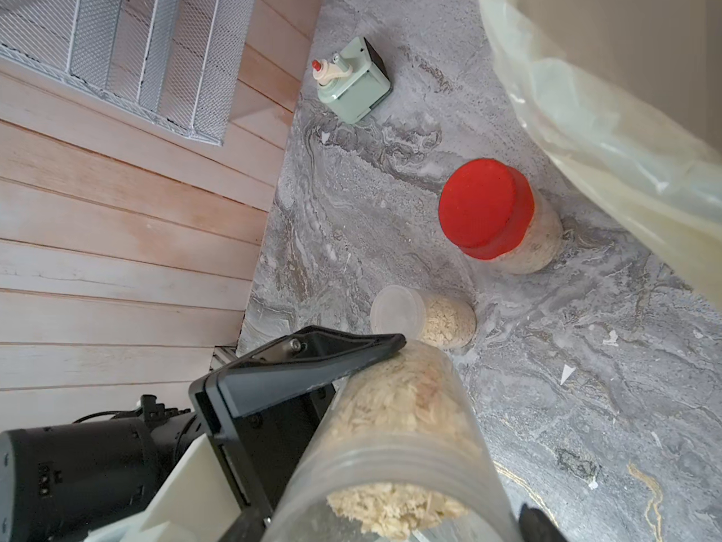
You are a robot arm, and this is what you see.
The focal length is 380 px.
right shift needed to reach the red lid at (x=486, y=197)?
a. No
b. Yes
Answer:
b. Yes
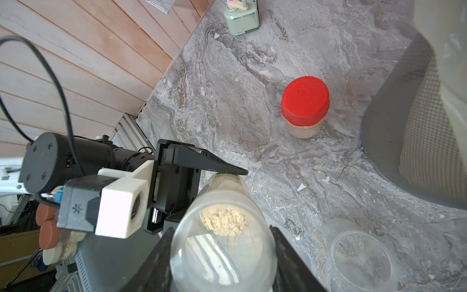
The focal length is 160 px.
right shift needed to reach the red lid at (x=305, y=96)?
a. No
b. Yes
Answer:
b. Yes
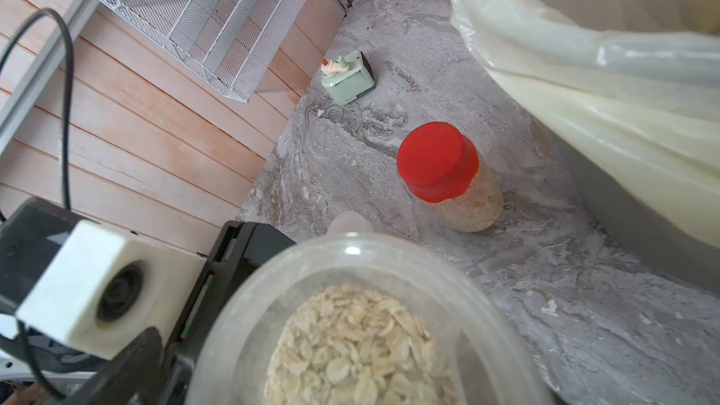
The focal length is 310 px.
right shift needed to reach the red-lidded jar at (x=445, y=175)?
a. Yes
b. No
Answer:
a. Yes
